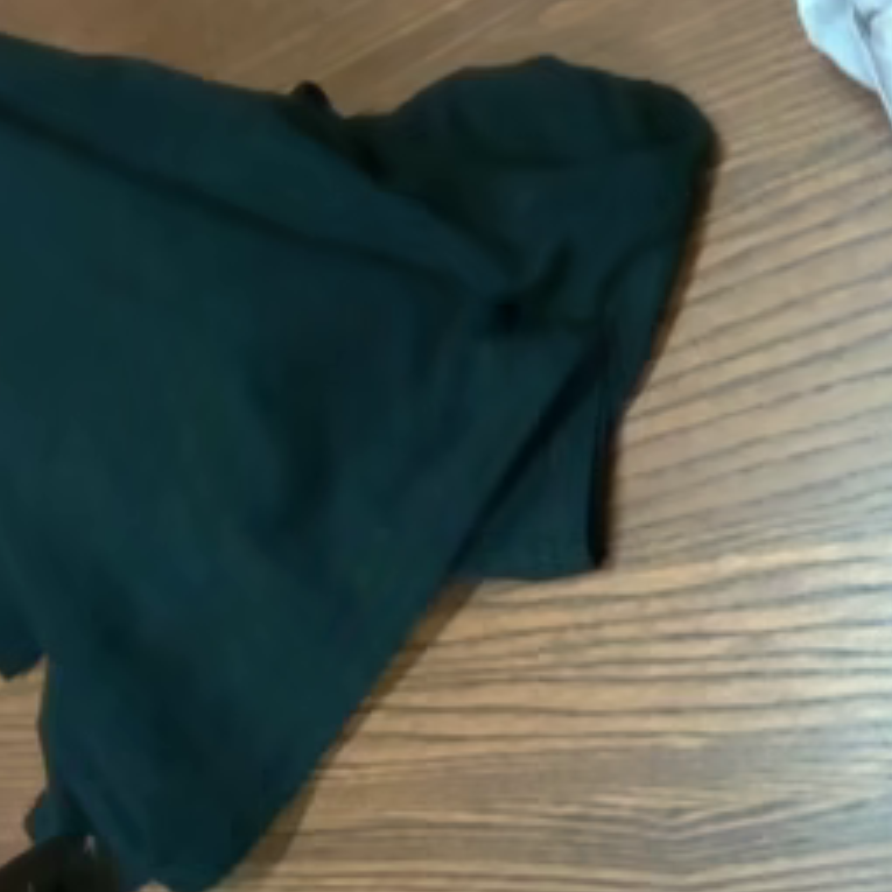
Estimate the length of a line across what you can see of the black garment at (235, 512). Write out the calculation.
Actual size ≈ 28.9 cm
Endpoints: (201, 891), (274, 97)
Size in pixels = √((274 − 201)² + (891 − 97)²) = 797 px
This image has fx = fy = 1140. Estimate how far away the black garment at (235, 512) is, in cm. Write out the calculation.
Distance = focal length × actual size / size in pixels = 1140 × 28.9 / 797 = 41.3 cm
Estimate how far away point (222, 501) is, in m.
0.42
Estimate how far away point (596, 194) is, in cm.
36.5
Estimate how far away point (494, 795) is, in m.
0.38
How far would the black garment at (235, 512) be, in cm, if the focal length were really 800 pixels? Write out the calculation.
Distance = focal length × actual size / size in pixels = 800 × 28.9 / 797 = 29.0 cm
